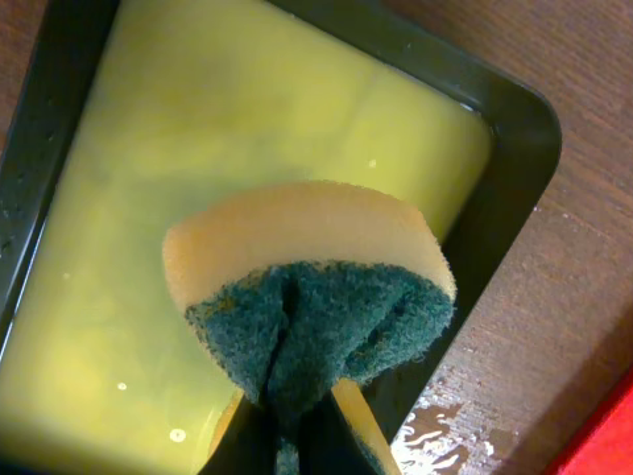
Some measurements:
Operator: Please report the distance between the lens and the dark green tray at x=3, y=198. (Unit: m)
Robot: 0.153 m
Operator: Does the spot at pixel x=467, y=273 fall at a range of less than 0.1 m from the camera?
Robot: no
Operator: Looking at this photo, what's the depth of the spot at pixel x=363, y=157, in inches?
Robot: 7.8 in
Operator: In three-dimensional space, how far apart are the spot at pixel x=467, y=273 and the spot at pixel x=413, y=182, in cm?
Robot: 4.9 cm
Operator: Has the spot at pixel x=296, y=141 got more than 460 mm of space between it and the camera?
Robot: no
